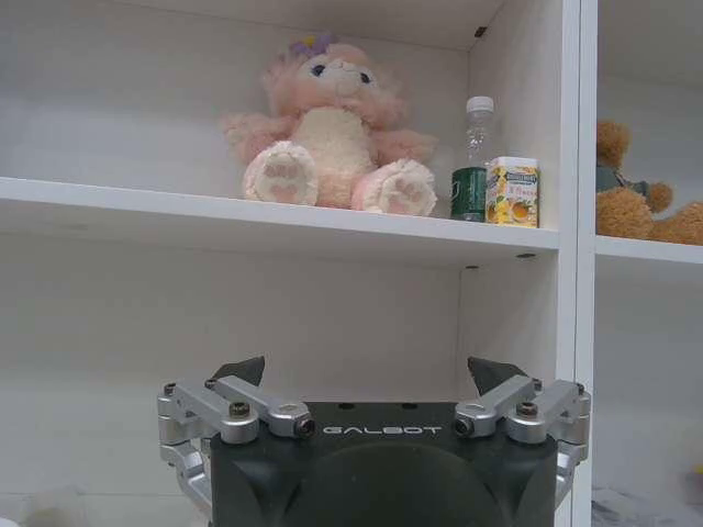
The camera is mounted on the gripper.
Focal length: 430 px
1. Is the surface at (353,203) less than 770 millimetres from the camera?
Yep
2. Could you tell me how far apart the surface at (261,340) and the surface at (372,244) really are? No need to be exact. Spell it out.
Two hundred thirty-seven millimetres
3. Which is farther away in this picture, the surface at (372,244) or the surface at (478,32)?
The surface at (478,32)
4. What's the distance from my viewpoint to the surface at (163,251)? No need to be exact. Spell it out.
Five hundred eighty millimetres
5. Depth reading at the surface at (461,264)? No need to be exact. Spell it out.
Five hundred fifty-three millimetres
6. What is the direct line distance between the surface at (163,251) and the surface at (353,203)? No need to be exact. Spell it out.
Two hundred eighty-eight millimetres
7. What's the range from the camera to the surface at (219,29)? No need to be exact. Spell it out.
Six hundred eighteen millimetres
